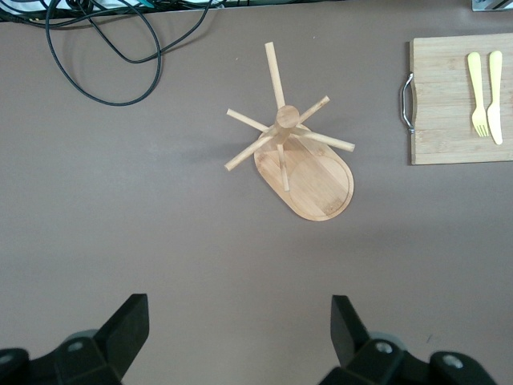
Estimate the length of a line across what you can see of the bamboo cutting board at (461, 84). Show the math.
Physical size: about 23.7 cm
Endpoints: (461, 36), (462, 162)
Apparent size = sqrt((462 - 461)^2 + (162 - 36)^2) = 126 px
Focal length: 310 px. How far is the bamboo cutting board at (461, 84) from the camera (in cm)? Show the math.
Depth = focal length * physical size / apparent size = 310 * 23.7 / 126 = 58.3 cm
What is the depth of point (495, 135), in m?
0.590
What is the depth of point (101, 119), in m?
0.613
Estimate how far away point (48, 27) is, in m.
0.590
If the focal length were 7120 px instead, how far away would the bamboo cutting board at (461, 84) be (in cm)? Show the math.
Depth = focal length * physical size / apparent size = 7120 * 23.7 / 126 = 1339.2 cm
